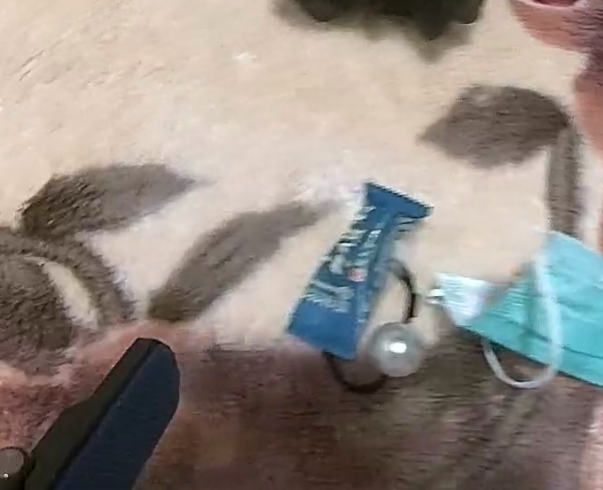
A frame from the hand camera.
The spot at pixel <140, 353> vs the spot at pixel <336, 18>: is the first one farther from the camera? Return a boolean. false
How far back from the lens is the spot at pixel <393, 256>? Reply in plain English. It's roughly 9.5 inches from the lens.
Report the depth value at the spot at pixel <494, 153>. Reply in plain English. About 9.9 inches from the camera.
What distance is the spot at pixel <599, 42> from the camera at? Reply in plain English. About 10.7 inches.
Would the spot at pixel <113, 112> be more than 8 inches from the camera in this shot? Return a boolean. true
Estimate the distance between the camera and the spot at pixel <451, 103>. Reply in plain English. About 10.2 inches from the camera.
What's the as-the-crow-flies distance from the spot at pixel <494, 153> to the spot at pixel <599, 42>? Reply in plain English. Looks like 4.4 inches.
